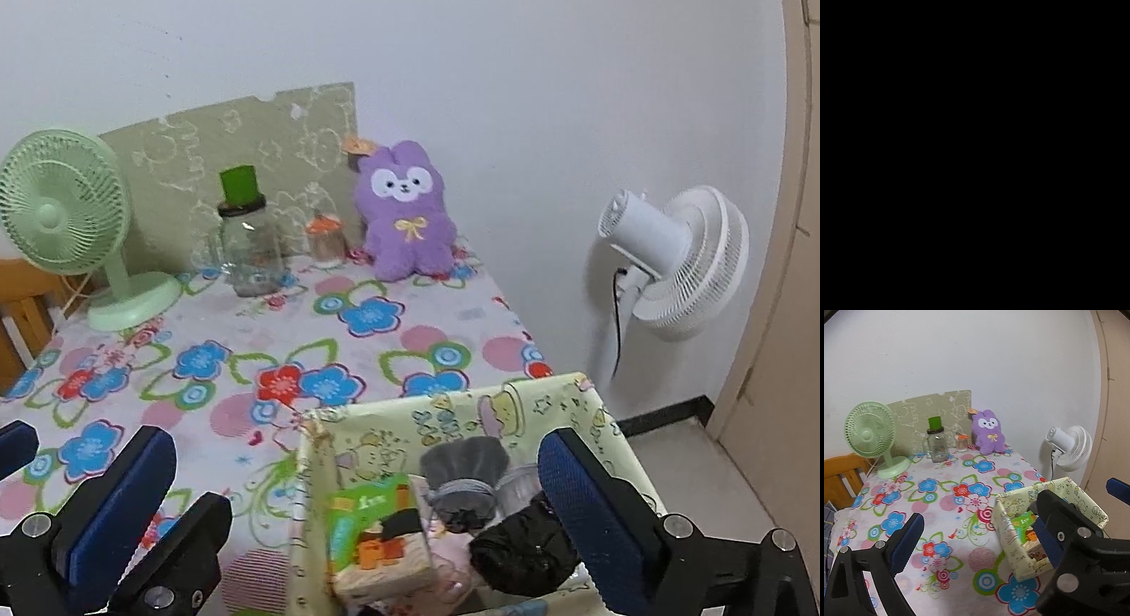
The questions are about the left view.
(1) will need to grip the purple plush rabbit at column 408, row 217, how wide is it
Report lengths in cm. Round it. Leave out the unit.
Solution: 13
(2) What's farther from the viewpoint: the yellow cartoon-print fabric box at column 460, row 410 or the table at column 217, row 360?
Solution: table
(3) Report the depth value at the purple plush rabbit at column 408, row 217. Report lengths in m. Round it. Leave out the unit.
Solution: 0.62
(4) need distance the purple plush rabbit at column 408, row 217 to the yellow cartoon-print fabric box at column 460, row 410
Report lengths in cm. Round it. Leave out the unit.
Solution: 39
